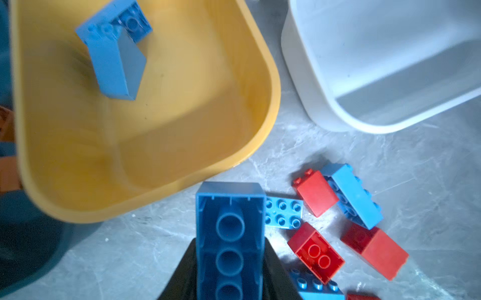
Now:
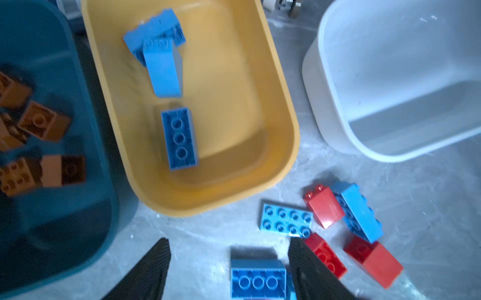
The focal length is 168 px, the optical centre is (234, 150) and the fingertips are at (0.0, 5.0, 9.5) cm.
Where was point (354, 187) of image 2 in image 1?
[345, 167]
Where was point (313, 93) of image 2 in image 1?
[293, 66]
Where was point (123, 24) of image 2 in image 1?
[77, 14]
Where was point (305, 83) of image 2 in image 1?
[285, 57]
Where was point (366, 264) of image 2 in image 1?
[365, 254]
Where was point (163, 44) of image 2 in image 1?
[107, 29]
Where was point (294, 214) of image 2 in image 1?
[281, 204]
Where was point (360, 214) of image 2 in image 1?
[355, 198]
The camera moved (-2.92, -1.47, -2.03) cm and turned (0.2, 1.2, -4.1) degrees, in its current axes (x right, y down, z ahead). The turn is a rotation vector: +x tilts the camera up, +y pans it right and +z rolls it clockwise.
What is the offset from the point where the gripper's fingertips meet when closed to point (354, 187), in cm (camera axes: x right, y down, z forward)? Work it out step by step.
In image 1: (345, 167)
Lens distortion: small
Corrected for the turn = (345, 167) rotated by (-0.2, -1.2, 4.1) degrees = (339, 175)
Disparity in x = 339 − 354 = -15 px
Pixels from centre = 339 − 234 = 105 px
Depth = (focal length × move right − pixels from centre × move ahead) ÷ disparity = (168 × (-2.92) − 105 × (-2.03)) ÷ (-15) = (-490.56 − (-213.15)) ÷ (-15) = -277.41 ÷ (-15) = 18.5 cm
Right of the camera ≈ 13.3 cm
Down from the camera ≈ 3.8 cm
Offset = (right, down, depth) − fingertips = (13.3, 3.8, 18.5) − (0.0, 5.0, 9.5) = (13.3, -1.2, 9.0) cm
Is that point where the fingertips would close? no
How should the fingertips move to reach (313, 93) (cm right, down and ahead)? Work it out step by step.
In image 1: (293, 66)
Lens distortion: small
Corrected for the turn = (293, 66) rotated by (-0.2, -1.2, 4.1) degrees = (295, 72)
Disparity in y = 72 − 93 = -21 px
Pixels from centre = 72 − 150 = -78 px
Depth = (focal length × move down − pixels from centre × move ahead) ÷ disparity = (168 × (-1.47) − (-78) × (-2.03)) ÷ (-21) = (-246.96 − 158.34) ÷ (-21) = -405.3 ÷ (-21) = 19.3 cm
Right of the camera ≈ 9.1 cm
Down from the camera ≈ -6.1 cm
Offset = (right, down, depth) − fingertips = (9.1, -6.1, 19.3) − (0.0, 5.0, 9.5) = (9.1, -11.1, 9.8) cm
Is that point where the fingertips would close? no
